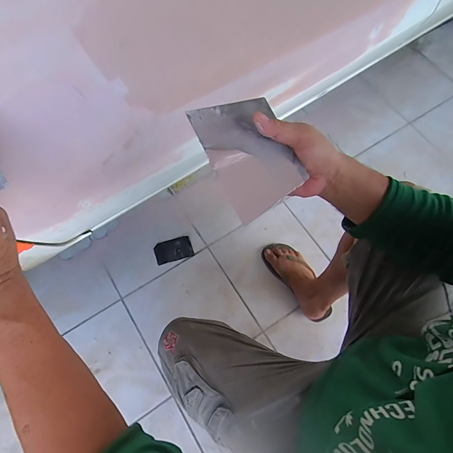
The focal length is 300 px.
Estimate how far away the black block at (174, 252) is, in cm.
91.9
